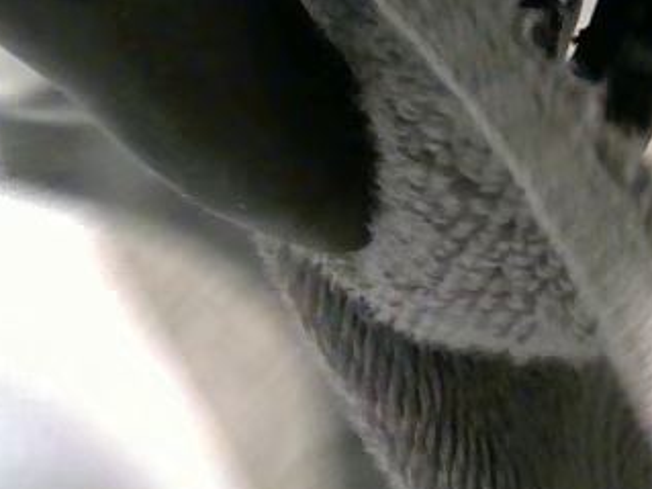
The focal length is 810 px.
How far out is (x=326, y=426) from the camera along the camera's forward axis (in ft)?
2.34

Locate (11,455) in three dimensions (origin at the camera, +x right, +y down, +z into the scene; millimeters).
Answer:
(-210, 142, 562)

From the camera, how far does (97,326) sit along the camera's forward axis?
76.0 cm

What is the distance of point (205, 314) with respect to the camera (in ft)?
2.68

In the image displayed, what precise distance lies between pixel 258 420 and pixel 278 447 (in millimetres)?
34

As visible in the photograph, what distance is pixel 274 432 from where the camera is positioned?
2.422 feet

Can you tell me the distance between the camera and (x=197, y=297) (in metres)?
0.83

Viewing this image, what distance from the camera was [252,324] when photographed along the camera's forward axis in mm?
784

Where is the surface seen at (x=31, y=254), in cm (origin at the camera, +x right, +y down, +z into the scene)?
(-26.1, 1.1, 76.5)

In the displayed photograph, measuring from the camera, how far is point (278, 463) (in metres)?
0.73

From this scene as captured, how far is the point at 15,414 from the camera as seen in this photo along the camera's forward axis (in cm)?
59.5

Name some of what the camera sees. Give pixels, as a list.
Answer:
- towel (546, 449)
